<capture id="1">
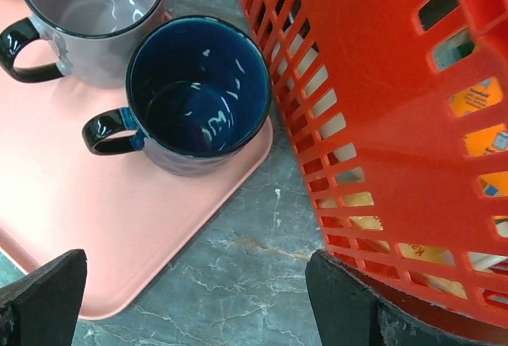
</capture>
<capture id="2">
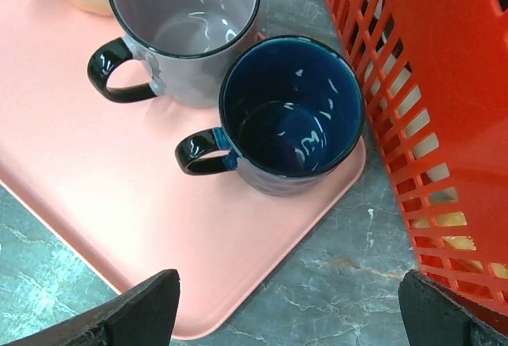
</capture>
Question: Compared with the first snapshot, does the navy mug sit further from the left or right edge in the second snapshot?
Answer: left

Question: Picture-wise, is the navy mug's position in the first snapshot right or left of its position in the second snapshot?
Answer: left

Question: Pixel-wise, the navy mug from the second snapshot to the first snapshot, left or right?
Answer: left

